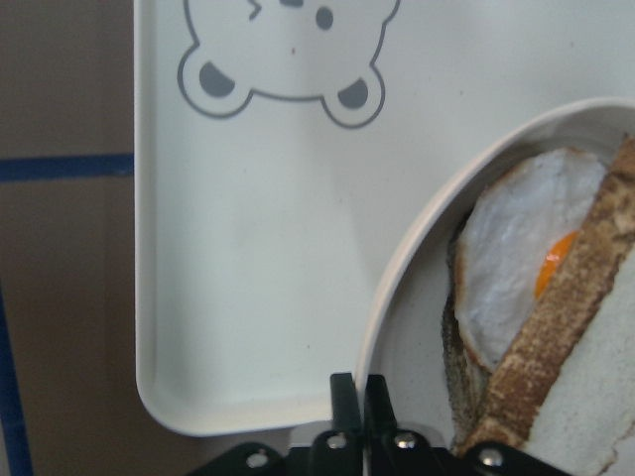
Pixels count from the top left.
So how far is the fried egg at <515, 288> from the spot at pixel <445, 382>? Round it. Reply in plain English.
The fried egg at <515, 288> and the spot at pixel <445, 382> are 0.05 meters apart.
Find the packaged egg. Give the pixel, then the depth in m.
I can't see the packaged egg here.
